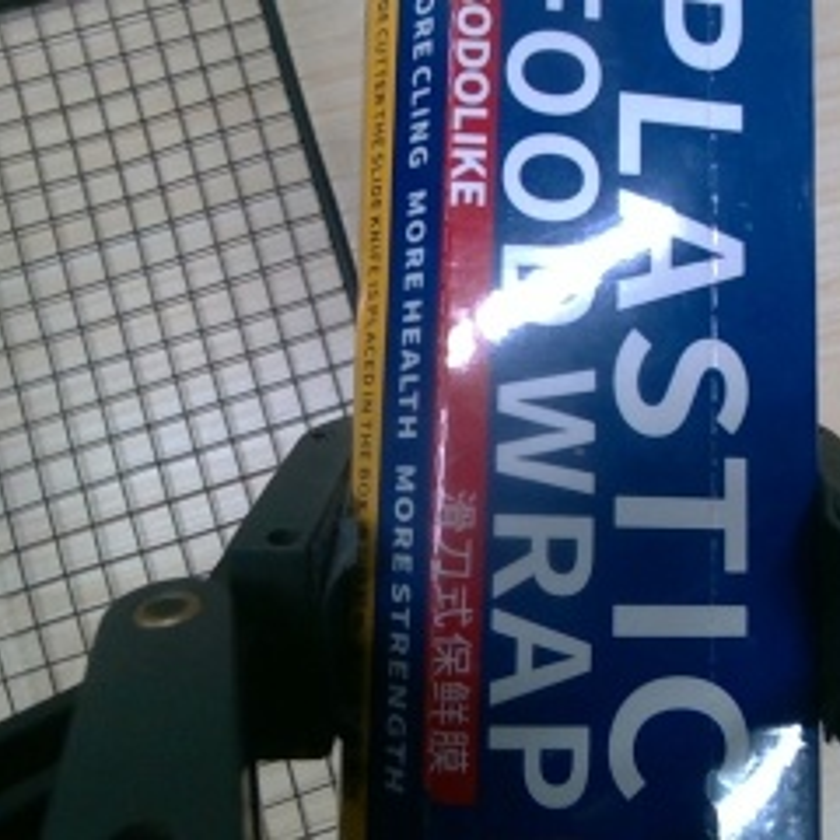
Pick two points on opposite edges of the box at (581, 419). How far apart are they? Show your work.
True span ≈ 5.0 cm
Opposite edges: (358, 419), (813, 419)
Apparent span = 813 − 358 = 455 px
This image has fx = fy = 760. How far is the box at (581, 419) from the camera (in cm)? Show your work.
Depth = focal length × true span / apparent span = 760 × 5.0 / 455 = 8.4 cm
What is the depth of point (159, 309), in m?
0.258
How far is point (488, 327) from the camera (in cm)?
8.1
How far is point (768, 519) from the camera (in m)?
0.082
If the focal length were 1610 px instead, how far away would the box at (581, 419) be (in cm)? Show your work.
Depth = focal length × true span / apparent span = 1610 × 5.0 / 455 = 17.7 cm
